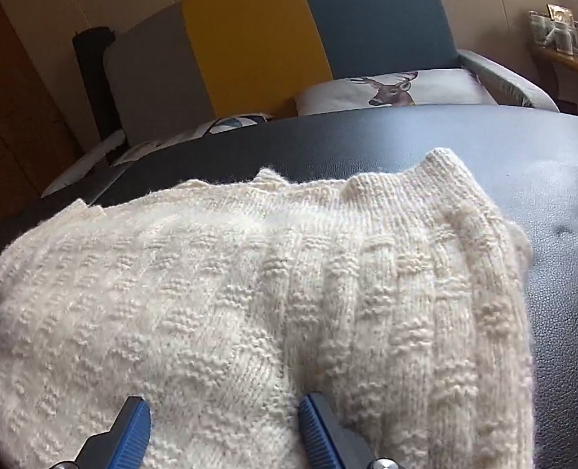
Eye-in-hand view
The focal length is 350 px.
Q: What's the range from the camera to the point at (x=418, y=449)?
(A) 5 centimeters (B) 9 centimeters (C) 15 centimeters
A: B
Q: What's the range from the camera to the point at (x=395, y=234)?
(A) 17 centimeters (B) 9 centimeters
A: A
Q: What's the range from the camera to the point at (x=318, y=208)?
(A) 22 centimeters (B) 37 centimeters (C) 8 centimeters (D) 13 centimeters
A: A
